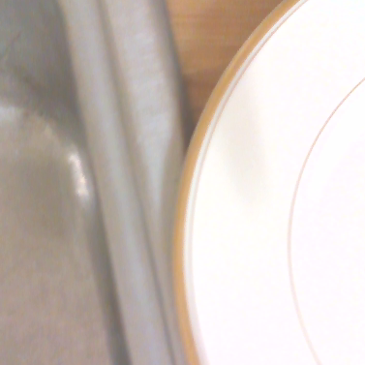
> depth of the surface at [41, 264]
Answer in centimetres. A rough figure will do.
roughly 41 centimetres
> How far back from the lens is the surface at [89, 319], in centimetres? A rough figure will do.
roughly 40 centimetres
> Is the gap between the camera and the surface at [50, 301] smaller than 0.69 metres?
yep
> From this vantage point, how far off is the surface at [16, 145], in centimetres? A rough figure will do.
roughly 42 centimetres
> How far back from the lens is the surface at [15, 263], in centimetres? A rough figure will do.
roughly 41 centimetres
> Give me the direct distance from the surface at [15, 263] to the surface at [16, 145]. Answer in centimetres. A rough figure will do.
roughly 8 centimetres
